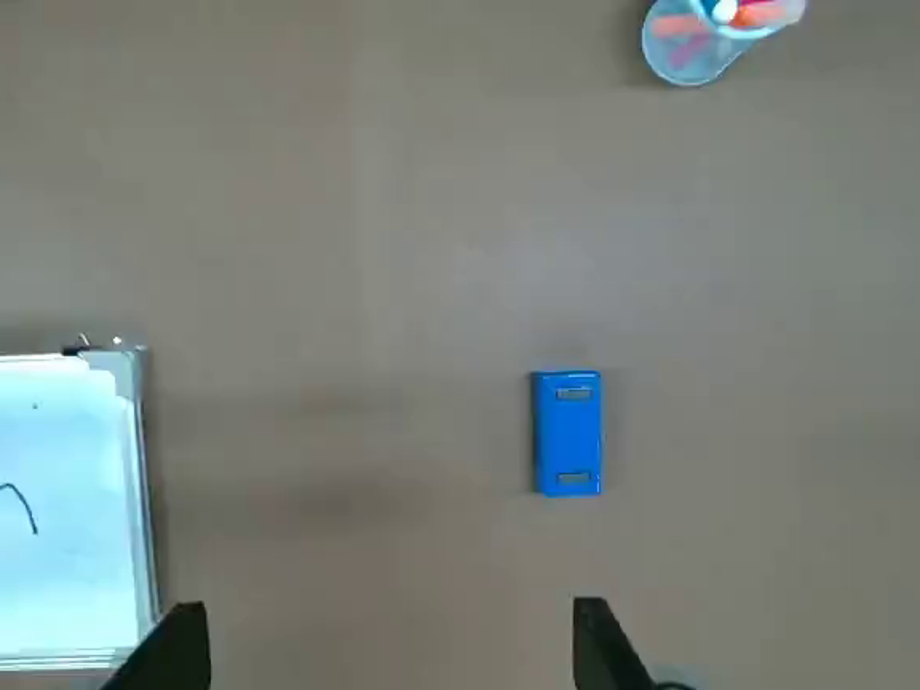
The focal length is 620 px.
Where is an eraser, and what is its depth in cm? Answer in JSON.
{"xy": [566, 433], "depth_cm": 52.7}
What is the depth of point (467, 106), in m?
0.527
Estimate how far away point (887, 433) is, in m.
0.551
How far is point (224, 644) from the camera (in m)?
0.582
